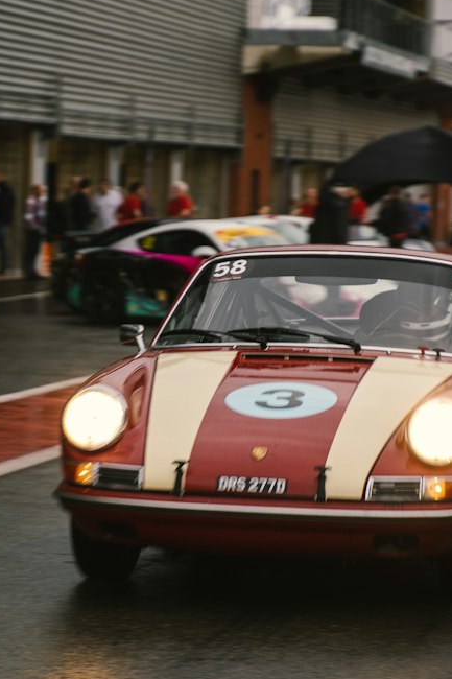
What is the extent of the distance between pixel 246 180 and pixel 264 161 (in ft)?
4.23

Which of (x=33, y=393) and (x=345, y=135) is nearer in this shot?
(x=33, y=393)

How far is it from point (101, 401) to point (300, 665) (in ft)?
4.93

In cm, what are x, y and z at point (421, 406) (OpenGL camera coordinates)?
(71, -24, -697)

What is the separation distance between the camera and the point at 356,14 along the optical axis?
47.4 metres

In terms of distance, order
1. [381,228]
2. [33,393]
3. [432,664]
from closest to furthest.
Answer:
1. [432,664]
2. [33,393]
3. [381,228]

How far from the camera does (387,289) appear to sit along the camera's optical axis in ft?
26.9

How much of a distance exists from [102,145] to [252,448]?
1155 inches

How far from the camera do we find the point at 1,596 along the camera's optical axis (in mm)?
7204

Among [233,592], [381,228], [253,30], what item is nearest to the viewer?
[233,592]

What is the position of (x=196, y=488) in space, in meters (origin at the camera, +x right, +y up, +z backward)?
(-0.10, -0.53, -6.78)

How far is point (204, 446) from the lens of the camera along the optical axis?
690 centimetres

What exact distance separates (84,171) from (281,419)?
28.7 m

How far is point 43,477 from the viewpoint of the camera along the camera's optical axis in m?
10.4

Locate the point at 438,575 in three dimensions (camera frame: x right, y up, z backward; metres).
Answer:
(0.81, -0.89, -7.28)

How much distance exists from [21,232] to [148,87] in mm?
6395

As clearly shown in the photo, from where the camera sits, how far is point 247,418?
276 inches

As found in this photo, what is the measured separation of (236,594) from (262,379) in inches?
32.7

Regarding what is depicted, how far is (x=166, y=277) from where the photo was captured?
20.7m

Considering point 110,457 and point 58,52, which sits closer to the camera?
point 110,457

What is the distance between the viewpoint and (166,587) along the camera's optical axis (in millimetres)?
7450

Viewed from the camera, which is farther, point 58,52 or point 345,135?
point 345,135

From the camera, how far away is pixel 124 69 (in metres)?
36.0
